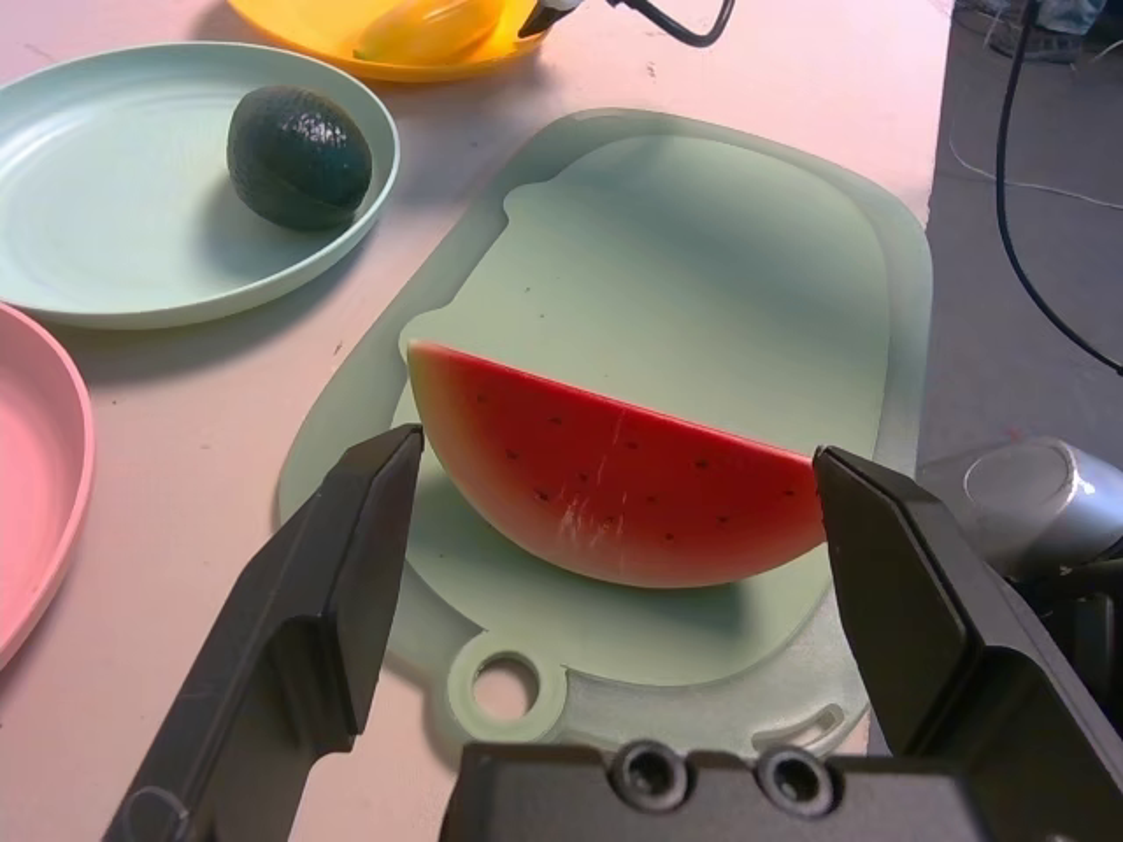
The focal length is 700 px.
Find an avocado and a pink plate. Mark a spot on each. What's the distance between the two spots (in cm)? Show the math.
Avocado: pixel (299, 156), depth ~ 28.4 cm
Pink plate: pixel (44, 399), depth ~ 23.9 cm
Gap across the image ~ 12.4 cm
Depth gap = 28.4 - 23.9 = 4.5 cm
Distance = sqrt(gap across the image**2 + depth gap**2) = sqrt(12.4**2 + 4.5**2) = 13.2 cm
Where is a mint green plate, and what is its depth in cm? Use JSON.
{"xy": [127, 228], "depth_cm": 30.5}
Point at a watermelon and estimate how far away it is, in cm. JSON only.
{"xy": [618, 492], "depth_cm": 18.3}
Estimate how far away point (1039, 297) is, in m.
1.365
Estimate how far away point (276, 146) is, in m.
0.282
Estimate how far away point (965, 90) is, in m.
1.912
